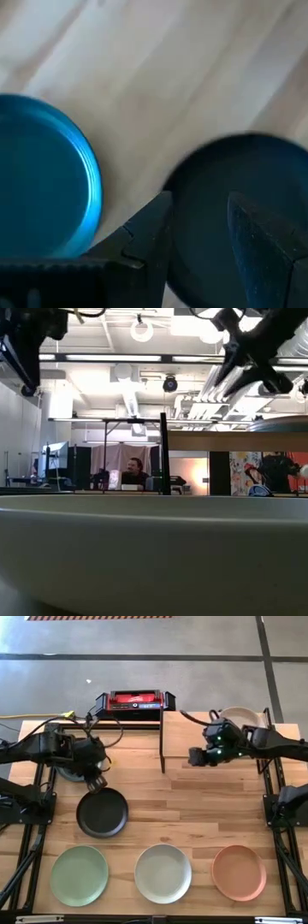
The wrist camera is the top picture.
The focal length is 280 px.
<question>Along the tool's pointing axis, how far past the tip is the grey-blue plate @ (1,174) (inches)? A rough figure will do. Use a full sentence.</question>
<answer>To be level with the grey-blue plate @ (1,174), the gripper must still advance 7 inches.</answer>
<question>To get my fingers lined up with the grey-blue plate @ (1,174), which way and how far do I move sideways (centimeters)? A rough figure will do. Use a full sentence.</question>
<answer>The lateral offset of the grey-blue plate @ (1,174) from the gripper fingertips is 20 centimeters left.</answer>
